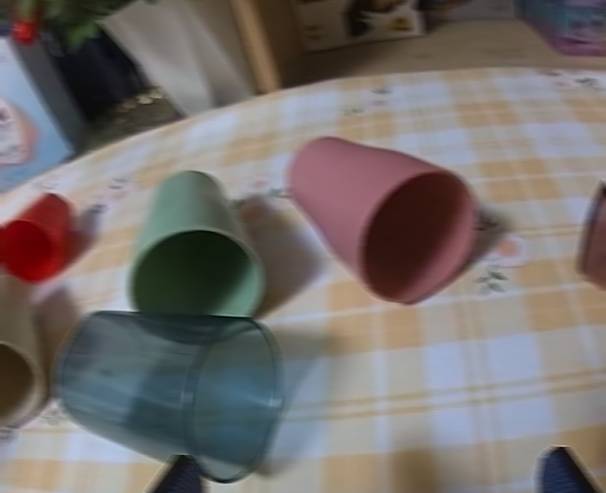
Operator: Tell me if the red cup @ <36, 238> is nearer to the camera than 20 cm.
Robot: no
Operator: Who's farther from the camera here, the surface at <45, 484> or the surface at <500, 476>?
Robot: My answer is the surface at <45, 484>.
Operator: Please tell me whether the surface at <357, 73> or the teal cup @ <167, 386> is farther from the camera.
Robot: The surface at <357, 73> is farther.
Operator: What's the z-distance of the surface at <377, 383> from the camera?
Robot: 20.7 cm from the camera.
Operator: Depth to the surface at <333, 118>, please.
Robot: Around 42.0 cm.
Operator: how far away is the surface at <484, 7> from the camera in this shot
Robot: The depth is 62.5 cm.
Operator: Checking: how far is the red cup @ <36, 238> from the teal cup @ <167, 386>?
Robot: 30.0 cm or so.
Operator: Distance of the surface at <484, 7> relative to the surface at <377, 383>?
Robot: About 66.3 cm.
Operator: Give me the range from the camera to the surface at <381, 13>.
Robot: That's 59.8 cm.
